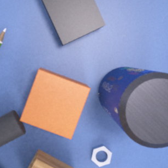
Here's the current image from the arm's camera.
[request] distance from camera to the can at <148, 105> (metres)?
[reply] About 0.257m.
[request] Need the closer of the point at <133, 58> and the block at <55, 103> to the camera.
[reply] The block at <55, 103>.
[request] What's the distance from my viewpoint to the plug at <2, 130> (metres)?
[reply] About 0.359m.
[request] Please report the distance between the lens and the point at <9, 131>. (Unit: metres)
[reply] About 0.360m.
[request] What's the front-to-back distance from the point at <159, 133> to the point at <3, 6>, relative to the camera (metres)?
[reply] About 0.116m.
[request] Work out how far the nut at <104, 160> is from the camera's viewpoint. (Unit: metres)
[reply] About 0.388m.
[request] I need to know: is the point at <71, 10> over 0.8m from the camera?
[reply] No.
